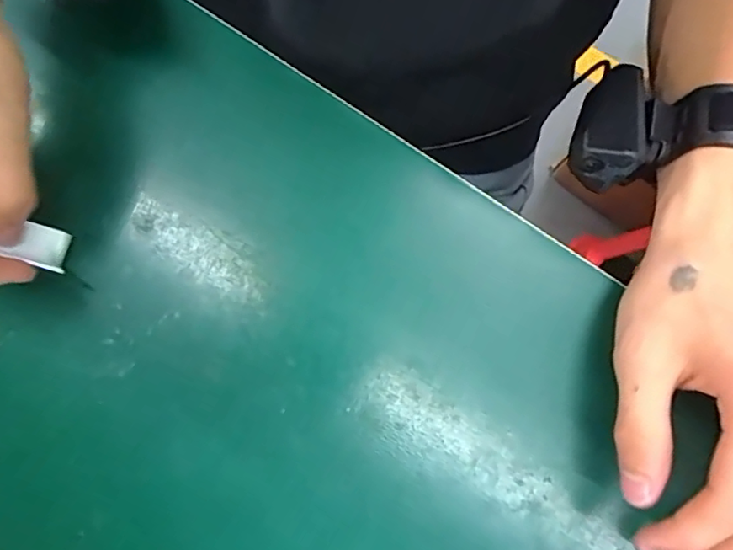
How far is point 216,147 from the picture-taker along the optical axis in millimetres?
307

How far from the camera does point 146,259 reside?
11.34 inches

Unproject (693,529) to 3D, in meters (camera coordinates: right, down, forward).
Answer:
(0.124, 0.097, 0.219)

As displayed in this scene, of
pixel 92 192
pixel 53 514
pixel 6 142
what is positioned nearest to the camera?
pixel 6 142

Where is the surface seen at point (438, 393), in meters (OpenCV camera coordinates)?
(0.035, 0.059, 0.279)

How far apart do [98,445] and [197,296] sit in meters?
0.088

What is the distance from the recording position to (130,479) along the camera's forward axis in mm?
270

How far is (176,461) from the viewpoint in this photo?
273 millimetres

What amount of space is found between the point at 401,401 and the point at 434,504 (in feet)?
0.166

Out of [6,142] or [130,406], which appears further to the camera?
[130,406]

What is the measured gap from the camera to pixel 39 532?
10.35 inches

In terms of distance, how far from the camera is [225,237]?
0.293 m

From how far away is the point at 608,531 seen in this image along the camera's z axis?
27.1cm

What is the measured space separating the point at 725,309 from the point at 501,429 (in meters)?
0.109

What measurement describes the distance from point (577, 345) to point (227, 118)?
0.224m

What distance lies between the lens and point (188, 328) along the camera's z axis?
284 millimetres

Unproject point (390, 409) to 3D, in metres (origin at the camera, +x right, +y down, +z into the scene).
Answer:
(0.012, 0.067, 0.277)

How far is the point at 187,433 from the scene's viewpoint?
10.87 inches

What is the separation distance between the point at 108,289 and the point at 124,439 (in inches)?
3.06

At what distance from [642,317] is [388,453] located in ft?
0.433

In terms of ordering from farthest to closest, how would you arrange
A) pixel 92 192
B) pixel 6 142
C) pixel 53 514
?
pixel 92 192 → pixel 53 514 → pixel 6 142

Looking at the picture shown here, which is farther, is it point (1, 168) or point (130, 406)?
point (130, 406)

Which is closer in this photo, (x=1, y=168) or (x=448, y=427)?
(x=1, y=168)
